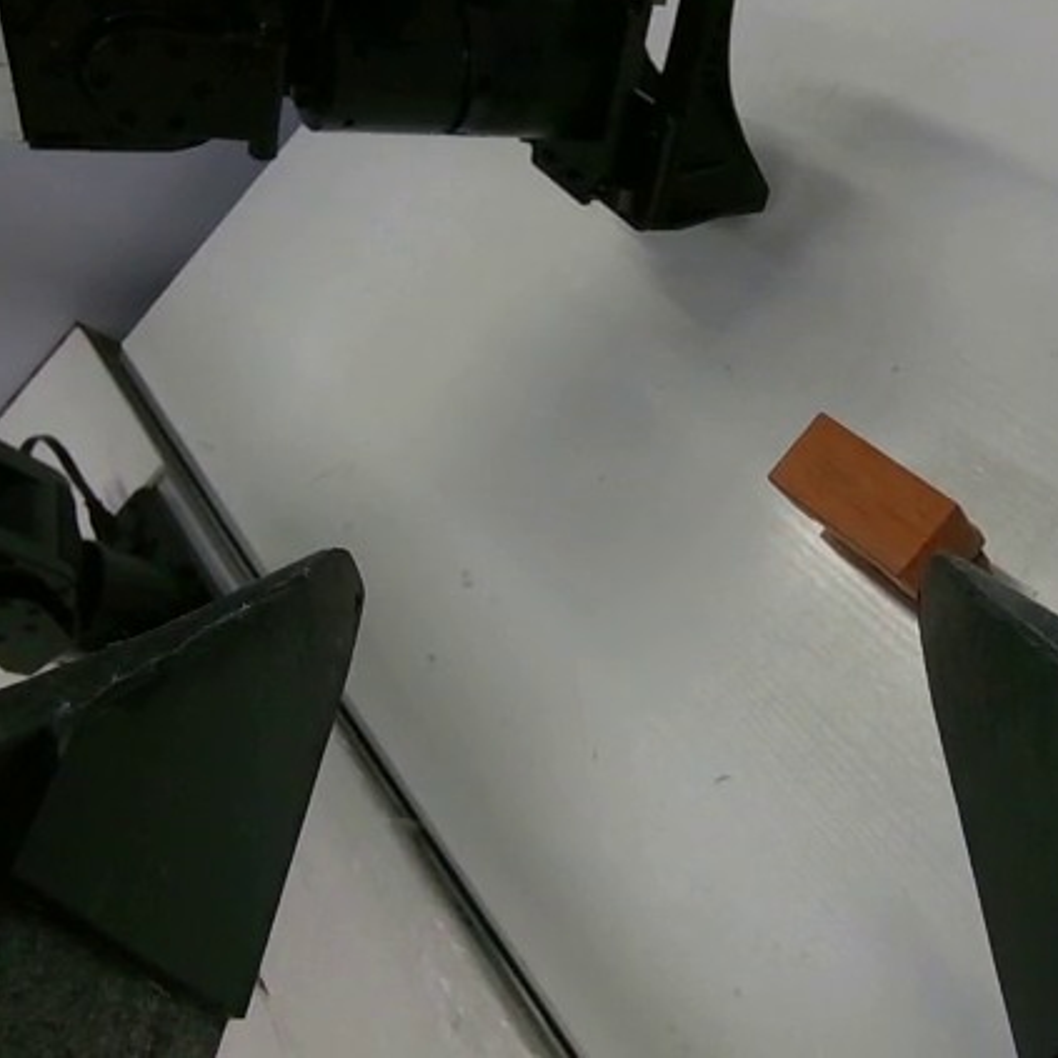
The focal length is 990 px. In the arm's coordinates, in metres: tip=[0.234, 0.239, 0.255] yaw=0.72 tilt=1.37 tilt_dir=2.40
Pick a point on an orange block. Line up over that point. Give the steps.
Orange block: at (871, 496)
Going straight down, the gripper lands at: (973, 789)
Offset right in the picture ≈ -0.006 m
Offset up in the picture ≈ 0.080 m
Picture right, in the arm's axes = (cos(yaw), sin(yaw)) = (cos(0.72), sin(0.72)) = (0.752, 0.659)
Picture up, in the arm's axes = (-sin(yaw), cos(yaw)) = (-0.659, 0.752)
Move = offset right × picture right + offset up × picture up = -0.006 × (0.752, 0.659) + 0.080 × (-0.659, 0.752) = (-0.057, 0.056) m
Target = tip + move = (0.234, 0.239) + (-0.057, 0.056) = (0.177, 0.295) m
Distance to move = √((-0.057)² + 0.056²) = 0.080 m
Lined up before the move (within 0.02 m)? 0.080 ≥ 0.02, so no
